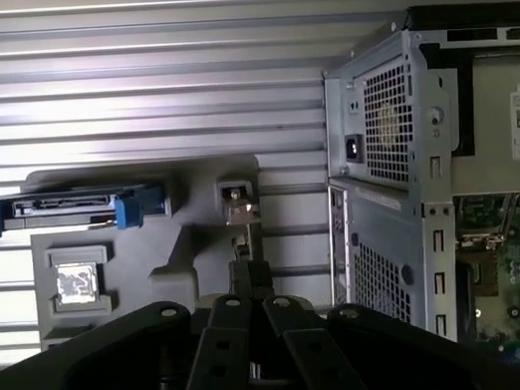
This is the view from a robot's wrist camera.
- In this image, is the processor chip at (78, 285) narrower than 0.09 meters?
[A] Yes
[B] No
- A
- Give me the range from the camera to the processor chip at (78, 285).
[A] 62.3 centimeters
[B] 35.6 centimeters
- B
